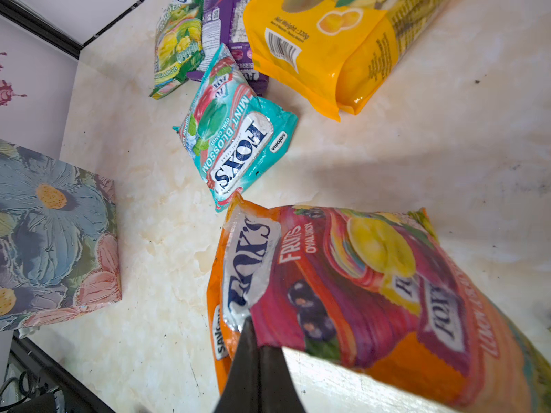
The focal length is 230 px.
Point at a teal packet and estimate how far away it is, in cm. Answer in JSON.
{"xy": [234, 131], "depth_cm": 25.1}
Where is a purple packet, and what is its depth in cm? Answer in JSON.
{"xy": [218, 18], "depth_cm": 30.1}
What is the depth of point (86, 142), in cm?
53.3
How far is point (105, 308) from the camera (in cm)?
38.9
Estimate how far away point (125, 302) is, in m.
0.362
